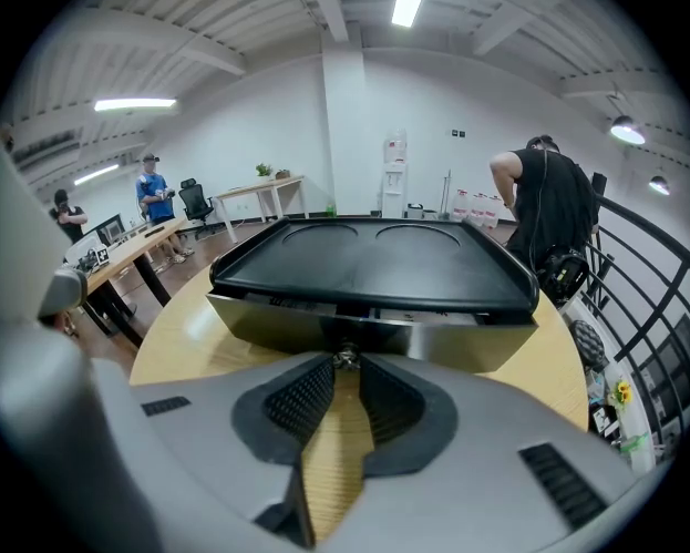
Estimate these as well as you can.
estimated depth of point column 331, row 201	260 centimetres
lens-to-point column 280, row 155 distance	223 centimetres
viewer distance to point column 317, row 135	201 centimetres
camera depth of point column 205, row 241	242 centimetres
